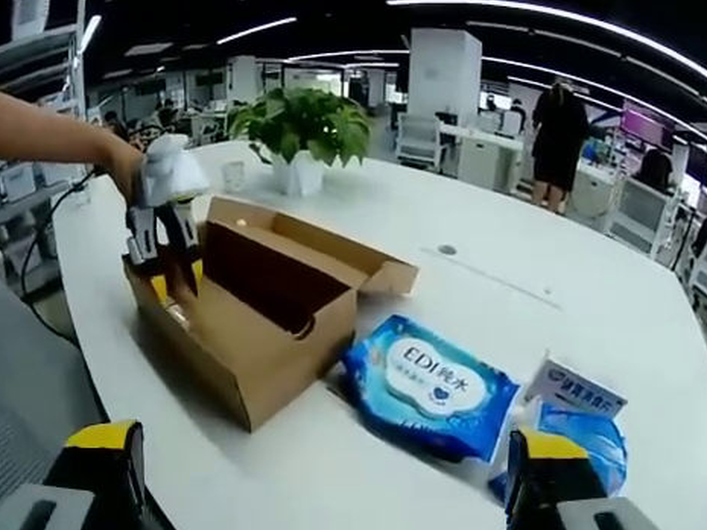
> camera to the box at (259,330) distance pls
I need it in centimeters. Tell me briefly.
The distance from the camera to the box at (259,330) is 38.6 cm.
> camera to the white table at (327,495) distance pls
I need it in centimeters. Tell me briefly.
The distance from the camera to the white table at (327,495) is 21.6 cm.
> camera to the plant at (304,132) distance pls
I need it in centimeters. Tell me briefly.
The distance from the camera to the plant at (304,132) is 73.5 cm.
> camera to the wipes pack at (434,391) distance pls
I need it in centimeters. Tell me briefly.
The distance from the camera to the wipes pack at (434,391) is 28.3 cm.
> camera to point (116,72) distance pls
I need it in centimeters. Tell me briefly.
The distance from the camera to point (116,72) is 417.5 cm.
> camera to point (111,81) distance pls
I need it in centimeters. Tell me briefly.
The distance from the camera to point (111,81) is 419.1 cm.
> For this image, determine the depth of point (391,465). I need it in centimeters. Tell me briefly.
The range from the camera to point (391,465) is 24.5 cm.
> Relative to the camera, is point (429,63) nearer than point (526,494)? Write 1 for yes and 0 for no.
0
